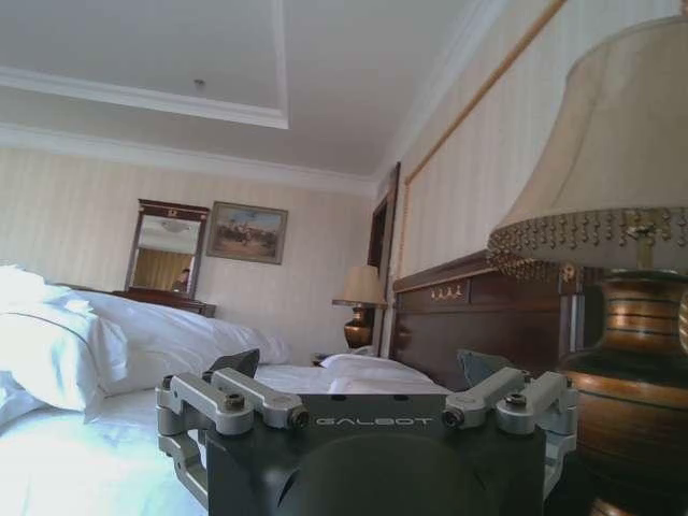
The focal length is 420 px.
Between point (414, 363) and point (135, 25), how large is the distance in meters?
2.696

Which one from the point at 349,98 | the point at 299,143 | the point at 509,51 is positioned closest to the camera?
the point at 509,51

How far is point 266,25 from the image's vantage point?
2536mm

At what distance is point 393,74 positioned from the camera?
2722mm

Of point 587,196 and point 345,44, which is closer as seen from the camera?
point 587,196

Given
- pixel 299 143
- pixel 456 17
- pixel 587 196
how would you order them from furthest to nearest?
pixel 299 143 > pixel 456 17 > pixel 587 196

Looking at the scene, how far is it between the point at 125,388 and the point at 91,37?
106.10 inches

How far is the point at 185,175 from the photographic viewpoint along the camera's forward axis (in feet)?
14.734

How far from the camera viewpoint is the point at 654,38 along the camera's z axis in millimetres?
537

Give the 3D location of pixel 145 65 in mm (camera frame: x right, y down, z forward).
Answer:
(-1444, -1465, 3119)

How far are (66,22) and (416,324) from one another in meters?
2.934

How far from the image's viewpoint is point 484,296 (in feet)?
4.876

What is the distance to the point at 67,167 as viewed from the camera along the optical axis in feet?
14.342

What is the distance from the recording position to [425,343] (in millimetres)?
2078

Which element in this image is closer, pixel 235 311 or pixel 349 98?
pixel 349 98

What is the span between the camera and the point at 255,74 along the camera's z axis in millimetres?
3106

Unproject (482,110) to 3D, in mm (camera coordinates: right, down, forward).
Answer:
(629, -665, 1848)

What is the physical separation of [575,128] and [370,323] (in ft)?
10.273

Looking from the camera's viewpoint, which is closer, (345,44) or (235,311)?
(345,44)

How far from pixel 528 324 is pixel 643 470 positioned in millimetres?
713

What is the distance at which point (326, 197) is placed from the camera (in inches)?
181.50

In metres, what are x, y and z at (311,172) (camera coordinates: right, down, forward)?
(-0.307, -0.972, 4.628)

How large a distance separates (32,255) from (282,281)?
8.281 feet
